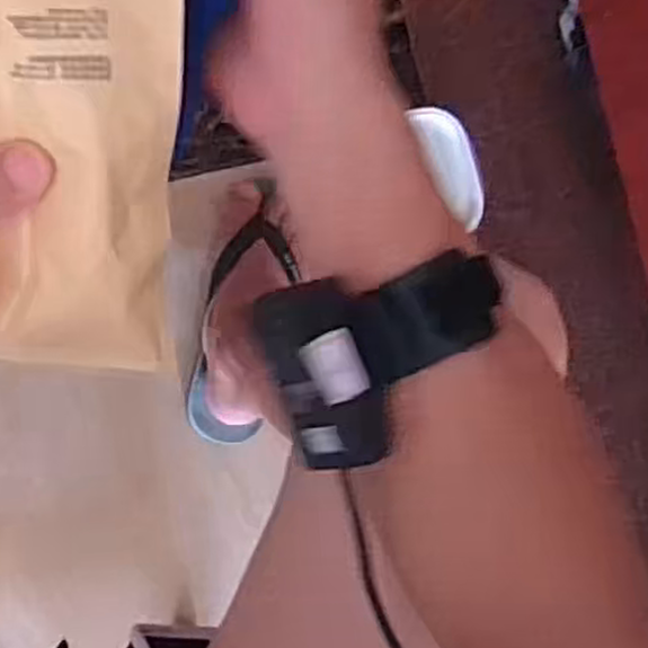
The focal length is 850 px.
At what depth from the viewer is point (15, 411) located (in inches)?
31.74

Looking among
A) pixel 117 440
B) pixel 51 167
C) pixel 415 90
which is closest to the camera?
pixel 51 167

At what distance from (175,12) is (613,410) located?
849 mm

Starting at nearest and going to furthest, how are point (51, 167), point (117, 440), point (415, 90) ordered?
point (51, 167) → point (117, 440) → point (415, 90)

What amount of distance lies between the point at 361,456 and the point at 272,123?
0.131 m

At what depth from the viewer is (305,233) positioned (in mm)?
330

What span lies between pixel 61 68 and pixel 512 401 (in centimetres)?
19.8

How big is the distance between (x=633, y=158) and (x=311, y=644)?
0.632 m

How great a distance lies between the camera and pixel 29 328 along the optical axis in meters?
0.320

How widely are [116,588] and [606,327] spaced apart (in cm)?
60.0

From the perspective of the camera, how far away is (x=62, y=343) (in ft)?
1.064

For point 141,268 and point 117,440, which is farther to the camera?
point 117,440

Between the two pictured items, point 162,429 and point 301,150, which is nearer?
point 301,150

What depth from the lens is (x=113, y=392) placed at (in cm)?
84.8

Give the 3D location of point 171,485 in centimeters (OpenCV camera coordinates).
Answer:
(-15.8, 16.6, 86.0)

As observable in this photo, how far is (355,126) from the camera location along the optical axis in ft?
1.061

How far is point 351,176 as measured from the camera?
1.066ft

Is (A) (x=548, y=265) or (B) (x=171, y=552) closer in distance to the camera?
(B) (x=171, y=552)

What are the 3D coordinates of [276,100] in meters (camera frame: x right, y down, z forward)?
(-0.019, -0.084, 0.328)

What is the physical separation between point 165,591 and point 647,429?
55.1 cm

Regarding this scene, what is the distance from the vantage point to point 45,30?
0.919ft

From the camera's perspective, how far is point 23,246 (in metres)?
0.317

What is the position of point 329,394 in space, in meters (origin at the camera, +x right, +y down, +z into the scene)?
(0.001, 0.025, 0.306)
